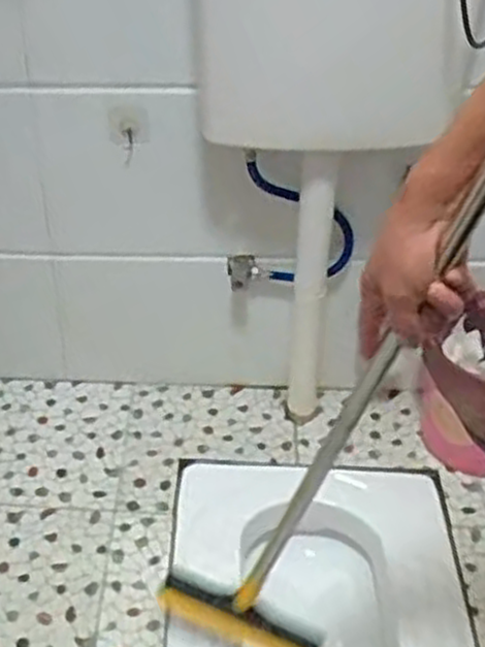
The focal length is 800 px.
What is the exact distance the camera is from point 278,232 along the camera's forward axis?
4.229ft

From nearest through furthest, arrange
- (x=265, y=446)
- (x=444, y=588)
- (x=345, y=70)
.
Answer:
(x=345, y=70), (x=444, y=588), (x=265, y=446)

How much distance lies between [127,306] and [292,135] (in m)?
0.55

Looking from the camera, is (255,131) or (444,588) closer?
(255,131)

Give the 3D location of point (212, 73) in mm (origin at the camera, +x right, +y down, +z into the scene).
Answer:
(-40, -320, 1010)

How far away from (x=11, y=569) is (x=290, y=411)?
542 millimetres

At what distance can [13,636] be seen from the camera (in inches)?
43.57

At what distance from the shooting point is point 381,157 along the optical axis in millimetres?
1175

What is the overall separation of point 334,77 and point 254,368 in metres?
0.62

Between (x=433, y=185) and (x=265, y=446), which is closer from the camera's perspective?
(x=433, y=185)

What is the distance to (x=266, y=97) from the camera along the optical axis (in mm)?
1044

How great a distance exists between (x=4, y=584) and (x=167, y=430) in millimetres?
380

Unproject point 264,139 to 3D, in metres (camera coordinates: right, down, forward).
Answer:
(0.029, -0.249, 1.076)

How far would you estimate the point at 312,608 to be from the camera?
1288mm

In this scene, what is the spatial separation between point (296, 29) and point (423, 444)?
2.492 ft

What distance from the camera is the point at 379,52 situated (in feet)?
3.50

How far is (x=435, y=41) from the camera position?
3.533 ft

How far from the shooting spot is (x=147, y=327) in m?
1.51

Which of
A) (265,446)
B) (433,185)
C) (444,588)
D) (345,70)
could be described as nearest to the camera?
(433,185)

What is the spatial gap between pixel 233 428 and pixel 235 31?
70.4 centimetres

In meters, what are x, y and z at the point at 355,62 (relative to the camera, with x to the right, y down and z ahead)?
(0.148, -0.347, 1.064)

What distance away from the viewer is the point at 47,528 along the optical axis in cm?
123.9

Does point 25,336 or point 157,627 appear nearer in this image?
point 157,627
